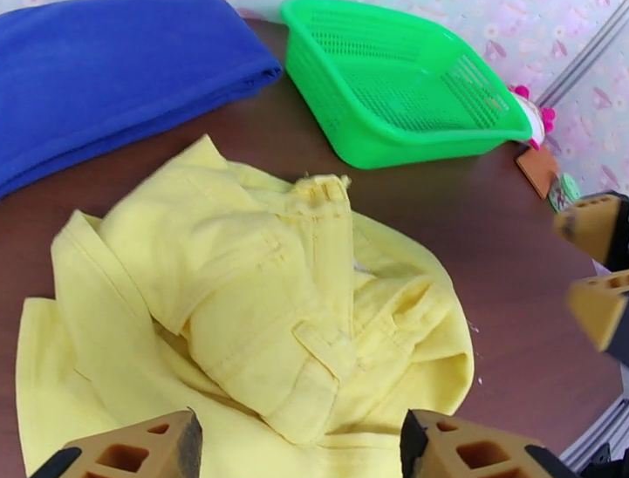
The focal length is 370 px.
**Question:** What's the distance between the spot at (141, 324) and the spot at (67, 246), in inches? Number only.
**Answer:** 2.8

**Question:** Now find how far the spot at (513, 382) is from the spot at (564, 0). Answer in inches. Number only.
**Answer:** 27.4

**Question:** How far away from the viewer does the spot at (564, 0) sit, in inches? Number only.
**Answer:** 17.9

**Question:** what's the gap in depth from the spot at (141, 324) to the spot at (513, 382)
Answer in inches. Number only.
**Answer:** 6.1

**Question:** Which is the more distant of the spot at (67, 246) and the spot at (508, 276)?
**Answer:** spot at (508, 276)

